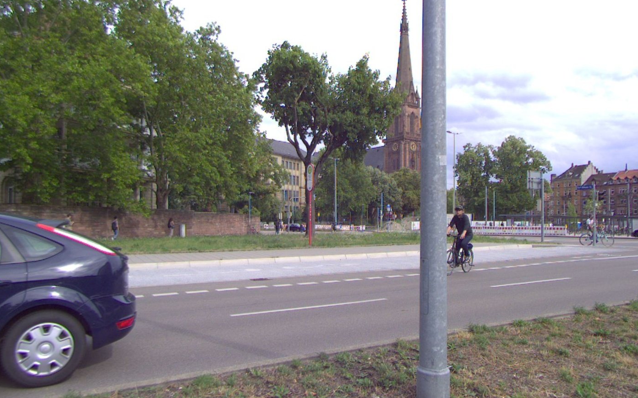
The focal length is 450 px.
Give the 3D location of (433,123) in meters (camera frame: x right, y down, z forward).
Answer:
(0.84, -0.53, 3.34)

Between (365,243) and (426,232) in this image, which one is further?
(365,243)

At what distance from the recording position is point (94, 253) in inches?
160

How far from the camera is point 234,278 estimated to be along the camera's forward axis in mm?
11544

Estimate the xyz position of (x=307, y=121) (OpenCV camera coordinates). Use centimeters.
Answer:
(-65, -429, 2599)

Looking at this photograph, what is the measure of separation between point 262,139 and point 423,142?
68313 mm

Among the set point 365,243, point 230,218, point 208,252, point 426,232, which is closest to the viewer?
point 426,232

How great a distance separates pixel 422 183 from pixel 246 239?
18.0 meters

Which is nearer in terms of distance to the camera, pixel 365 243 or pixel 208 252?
pixel 208 252

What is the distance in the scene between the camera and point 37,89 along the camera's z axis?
28.1m

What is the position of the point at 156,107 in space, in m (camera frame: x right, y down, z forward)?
(-13.85, -7.45, 38.52)

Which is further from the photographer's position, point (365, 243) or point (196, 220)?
point (196, 220)

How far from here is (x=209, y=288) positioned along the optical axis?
9753 millimetres

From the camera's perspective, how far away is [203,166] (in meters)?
35.4

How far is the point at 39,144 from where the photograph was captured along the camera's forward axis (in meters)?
25.1

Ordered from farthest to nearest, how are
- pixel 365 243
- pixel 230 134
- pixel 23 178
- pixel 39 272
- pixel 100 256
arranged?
pixel 230 134
pixel 23 178
pixel 365 243
pixel 100 256
pixel 39 272

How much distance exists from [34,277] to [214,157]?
3348cm

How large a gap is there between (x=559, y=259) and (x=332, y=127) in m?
13.7

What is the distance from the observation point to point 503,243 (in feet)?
71.9

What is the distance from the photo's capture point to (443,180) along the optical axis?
10.8 feet

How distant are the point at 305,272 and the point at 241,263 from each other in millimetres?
2772

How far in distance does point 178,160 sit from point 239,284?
990 inches

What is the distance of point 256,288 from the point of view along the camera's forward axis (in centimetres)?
967
